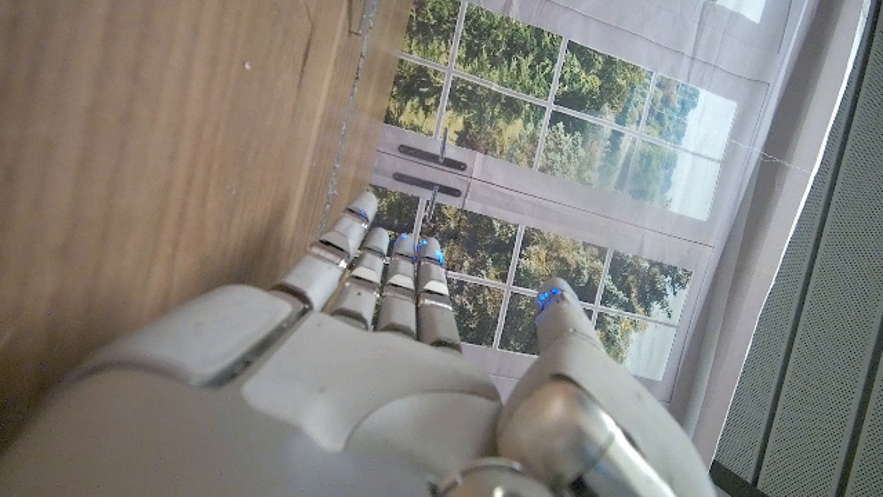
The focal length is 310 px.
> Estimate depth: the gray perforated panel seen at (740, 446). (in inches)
Estimated at 46 in.
